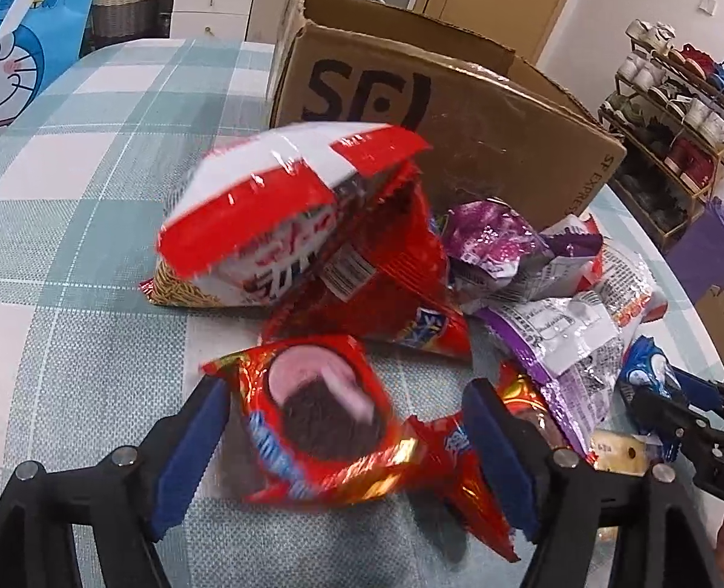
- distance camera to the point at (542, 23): 183.6cm
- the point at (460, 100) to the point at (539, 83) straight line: 15.3cm
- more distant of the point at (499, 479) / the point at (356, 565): The point at (356, 565)
